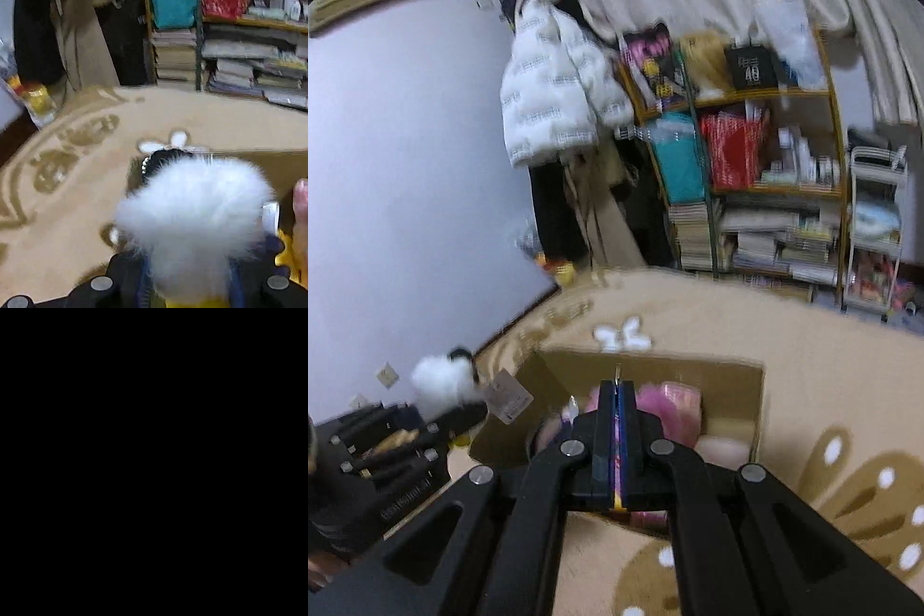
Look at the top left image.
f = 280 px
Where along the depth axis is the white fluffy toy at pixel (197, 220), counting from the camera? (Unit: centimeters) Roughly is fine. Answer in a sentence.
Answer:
The camera is 8 cm from the white fluffy toy at pixel (197, 220).
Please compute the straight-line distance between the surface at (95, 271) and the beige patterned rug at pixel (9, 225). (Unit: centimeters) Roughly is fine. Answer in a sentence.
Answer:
It's about 16 cm.
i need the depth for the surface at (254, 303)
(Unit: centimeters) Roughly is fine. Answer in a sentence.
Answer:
That's 7 cm.
